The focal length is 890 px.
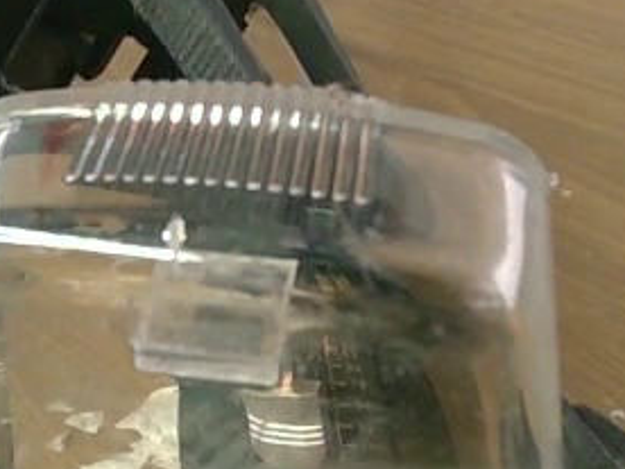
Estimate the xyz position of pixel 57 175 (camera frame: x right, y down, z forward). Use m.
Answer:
(-0.019, -0.004, 0.064)

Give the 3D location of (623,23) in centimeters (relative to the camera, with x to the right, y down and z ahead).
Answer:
(19.3, -13.1, 54.9)

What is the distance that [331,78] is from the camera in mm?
211

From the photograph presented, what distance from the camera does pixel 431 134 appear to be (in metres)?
0.07

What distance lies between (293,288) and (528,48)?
0.52 m

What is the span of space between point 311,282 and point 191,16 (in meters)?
0.09

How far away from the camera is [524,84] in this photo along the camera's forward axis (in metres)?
0.52

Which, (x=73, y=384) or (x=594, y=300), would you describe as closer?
(x=73, y=384)

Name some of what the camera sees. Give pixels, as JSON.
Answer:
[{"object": "clear plastic cover", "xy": [236, 384]}]

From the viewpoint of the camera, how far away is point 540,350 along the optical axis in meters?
0.07

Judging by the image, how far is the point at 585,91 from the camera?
0.50 metres

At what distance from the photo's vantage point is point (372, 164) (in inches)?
2.48

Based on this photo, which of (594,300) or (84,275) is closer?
(84,275)

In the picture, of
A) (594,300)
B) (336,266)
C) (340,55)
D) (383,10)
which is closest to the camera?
(336,266)

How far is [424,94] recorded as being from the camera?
52.9 cm

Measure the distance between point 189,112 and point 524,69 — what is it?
491 millimetres

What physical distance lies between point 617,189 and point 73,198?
406 millimetres

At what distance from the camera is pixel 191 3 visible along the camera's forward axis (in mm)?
140
